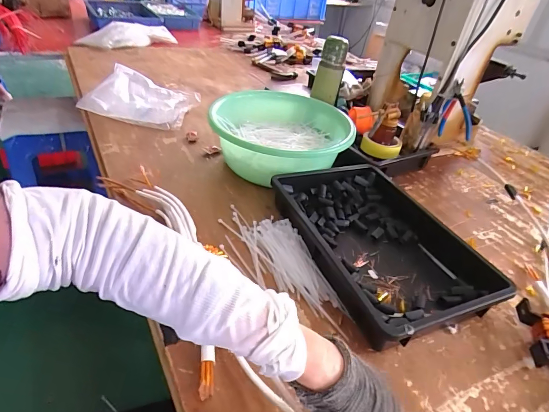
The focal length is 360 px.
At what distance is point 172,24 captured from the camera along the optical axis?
71.65 inches

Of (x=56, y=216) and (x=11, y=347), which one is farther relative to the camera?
(x=11, y=347)

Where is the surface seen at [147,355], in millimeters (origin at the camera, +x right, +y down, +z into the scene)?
(-431, 506, 1219)

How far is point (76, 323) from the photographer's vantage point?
122.4 centimetres

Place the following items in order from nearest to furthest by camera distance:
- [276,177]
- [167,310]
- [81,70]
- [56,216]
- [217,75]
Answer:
[56,216] → [167,310] → [276,177] → [81,70] → [217,75]

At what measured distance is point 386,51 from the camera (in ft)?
3.343

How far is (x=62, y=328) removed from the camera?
3.991ft

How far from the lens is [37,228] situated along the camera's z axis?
240 millimetres

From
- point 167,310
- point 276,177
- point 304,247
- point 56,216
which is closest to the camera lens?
point 56,216

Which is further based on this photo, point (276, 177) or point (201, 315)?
point (276, 177)

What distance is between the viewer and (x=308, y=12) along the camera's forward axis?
235.0 cm

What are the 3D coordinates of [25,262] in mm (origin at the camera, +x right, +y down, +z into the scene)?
(-161, 37, 232)

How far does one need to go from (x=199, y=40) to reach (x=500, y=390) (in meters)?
1.734

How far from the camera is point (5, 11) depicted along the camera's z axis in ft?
4.072

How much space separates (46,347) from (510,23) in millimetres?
1632

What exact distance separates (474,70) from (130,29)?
4.234 feet

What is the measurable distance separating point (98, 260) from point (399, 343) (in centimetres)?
40.1

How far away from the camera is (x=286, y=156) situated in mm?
653

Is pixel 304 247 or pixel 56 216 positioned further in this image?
pixel 304 247

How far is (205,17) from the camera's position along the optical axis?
1975 mm

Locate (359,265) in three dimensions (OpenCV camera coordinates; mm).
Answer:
(142, 99, 598)

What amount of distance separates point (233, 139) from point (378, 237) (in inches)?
12.73

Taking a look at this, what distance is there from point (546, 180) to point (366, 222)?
2.012 ft
